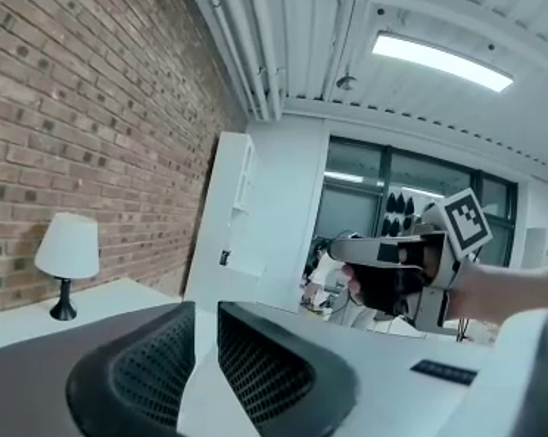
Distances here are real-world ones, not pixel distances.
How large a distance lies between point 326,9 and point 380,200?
8.117ft

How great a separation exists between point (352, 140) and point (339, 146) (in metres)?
0.23

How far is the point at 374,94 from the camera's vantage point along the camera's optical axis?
2472 millimetres

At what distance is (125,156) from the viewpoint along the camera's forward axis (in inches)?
32.65

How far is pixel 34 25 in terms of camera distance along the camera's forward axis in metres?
0.24

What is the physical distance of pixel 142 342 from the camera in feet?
0.23

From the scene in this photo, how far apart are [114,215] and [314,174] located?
2.51 meters

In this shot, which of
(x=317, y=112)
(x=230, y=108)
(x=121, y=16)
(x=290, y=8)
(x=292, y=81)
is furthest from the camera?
(x=317, y=112)

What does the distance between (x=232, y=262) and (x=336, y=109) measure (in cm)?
235.2

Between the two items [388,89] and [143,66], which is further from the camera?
[388,89]

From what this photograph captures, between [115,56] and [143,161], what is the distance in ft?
1.73

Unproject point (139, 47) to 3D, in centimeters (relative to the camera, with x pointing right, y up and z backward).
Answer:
(-55.6, 77.5, -69.6)

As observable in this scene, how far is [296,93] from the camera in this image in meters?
2.77

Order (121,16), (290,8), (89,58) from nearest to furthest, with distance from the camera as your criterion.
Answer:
1. (89,58)
2. (121,16)
3. (290,8)

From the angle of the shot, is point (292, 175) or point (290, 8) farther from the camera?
point (292, 175)

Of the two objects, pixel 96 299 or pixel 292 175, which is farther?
pixel 292 175

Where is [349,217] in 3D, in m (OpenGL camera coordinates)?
(1.066, 0.011, -3.232)

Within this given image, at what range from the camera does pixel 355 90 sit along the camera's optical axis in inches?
96.71

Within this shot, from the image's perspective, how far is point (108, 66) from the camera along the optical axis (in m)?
0.57

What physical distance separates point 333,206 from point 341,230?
0.34m

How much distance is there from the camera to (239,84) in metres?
2.12

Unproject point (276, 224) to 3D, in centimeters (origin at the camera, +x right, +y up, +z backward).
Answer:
(3.1, -7.6, -291.5)

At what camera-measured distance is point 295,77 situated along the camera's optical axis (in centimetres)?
241.6
